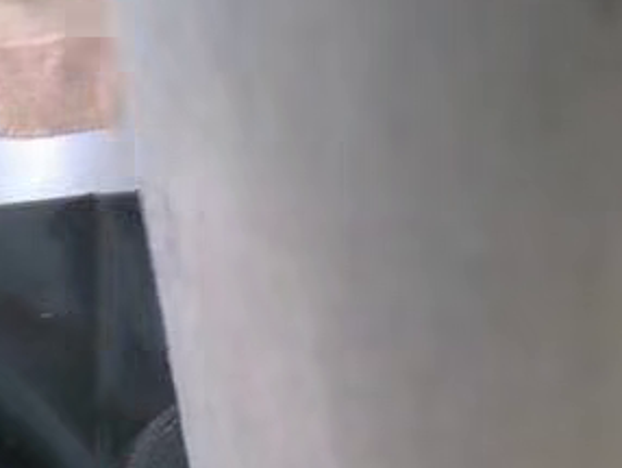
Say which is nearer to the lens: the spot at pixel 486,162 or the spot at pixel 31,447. the spot at pixel 486,162
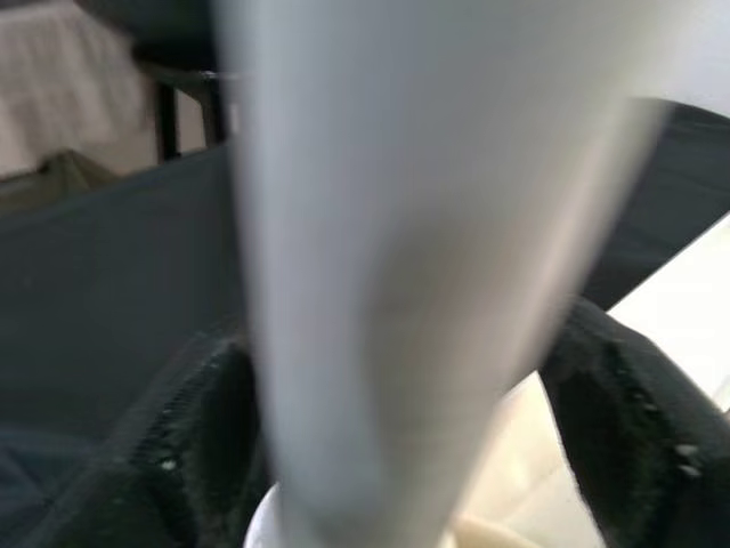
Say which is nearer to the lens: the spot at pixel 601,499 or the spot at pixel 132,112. the spot at pixel 601,499
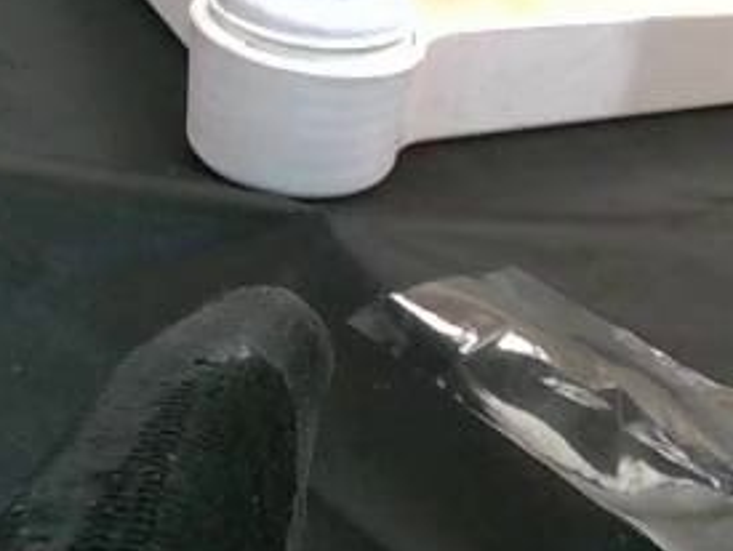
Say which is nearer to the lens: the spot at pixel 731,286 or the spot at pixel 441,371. the spot at pixel 441,371
